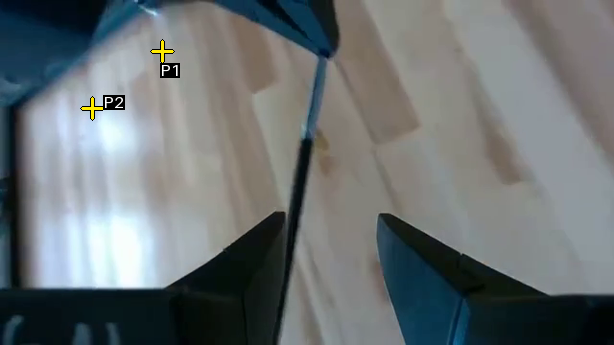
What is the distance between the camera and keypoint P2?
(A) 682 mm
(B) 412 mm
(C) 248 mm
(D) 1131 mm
(B) 412 mm
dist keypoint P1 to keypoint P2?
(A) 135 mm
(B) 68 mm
(A) 135 mm
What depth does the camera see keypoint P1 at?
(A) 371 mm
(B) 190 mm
(A) 371 mm
